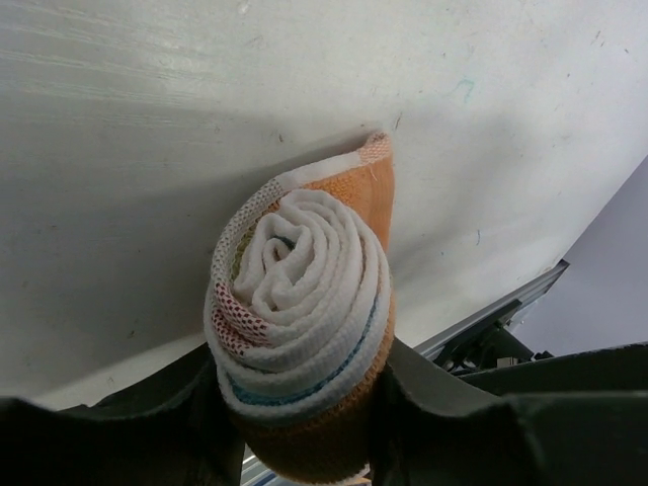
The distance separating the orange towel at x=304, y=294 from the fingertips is 6 cm.
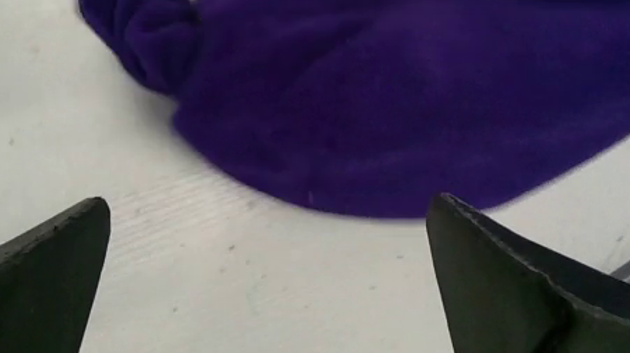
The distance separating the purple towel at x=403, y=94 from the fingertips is 20 cm.
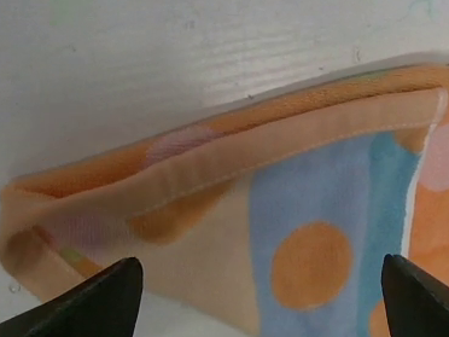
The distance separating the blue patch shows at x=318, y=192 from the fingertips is 8 cm.
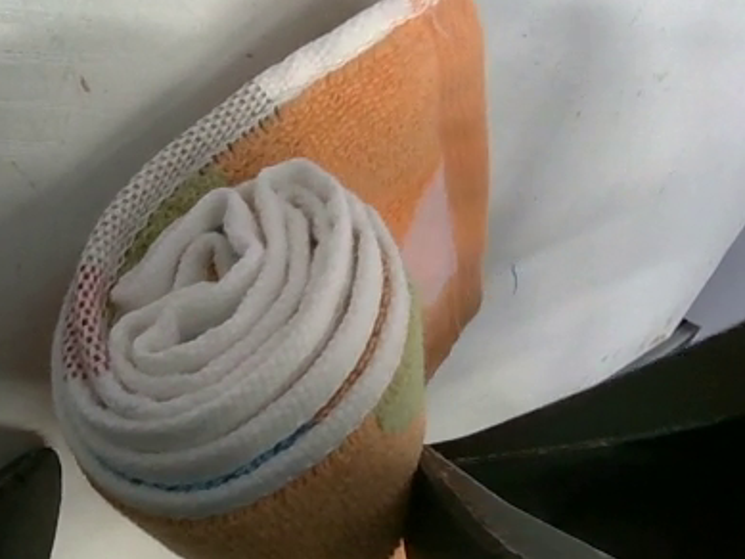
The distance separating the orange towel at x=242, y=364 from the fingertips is 5 cm.
